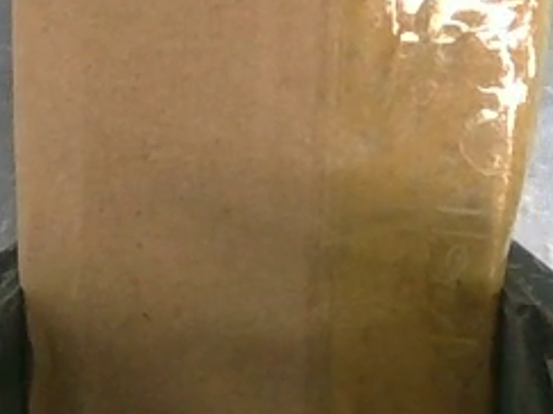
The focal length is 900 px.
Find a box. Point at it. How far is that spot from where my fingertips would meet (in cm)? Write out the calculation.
Where the fingertips would meet: at (261, 232), depth ≈ 14.9 cm
Box: at (278, 73), depth ≈ 10.2 cm
Forward = object depth - fingertip depth = 10.2 - 14.9 = -4.7 cm
Right of the fingertips ≈ 0.3 cm
Down from the fingertips ≈ -2.4 cm
Distance = √(forward² + right² + down²) = √((-4.7)² + 0.3² + (-2.4)²) = 5.3 cm
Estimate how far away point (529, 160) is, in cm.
20.8
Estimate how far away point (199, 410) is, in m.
0.11
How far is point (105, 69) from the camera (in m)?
0.10
